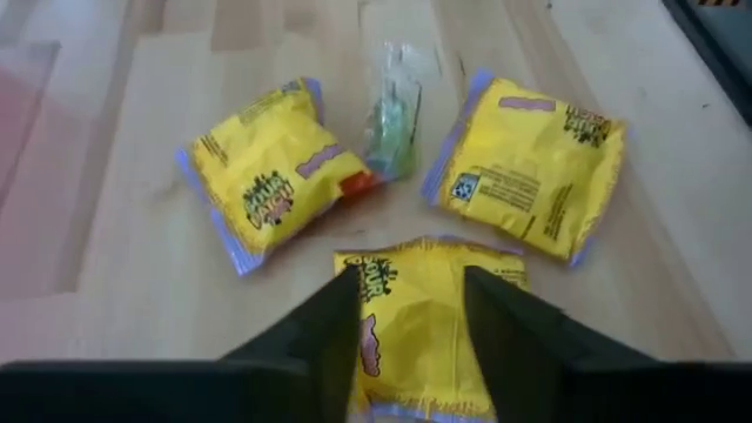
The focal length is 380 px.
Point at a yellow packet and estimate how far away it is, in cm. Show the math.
Location: (523, 174)
Opposite edges: (452, 131), (608, 198)
Span in the image = sqrt((608 - 452)**2 + (198 - 131)**2) = 170 px
Actual span ~ 7.4 cm
Depth = focal length * actual span / span in the image = 380 * 7.4 / 170 = 16.5 cm
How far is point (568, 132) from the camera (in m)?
0.168
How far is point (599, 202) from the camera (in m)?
0.161
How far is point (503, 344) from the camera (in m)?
0.079
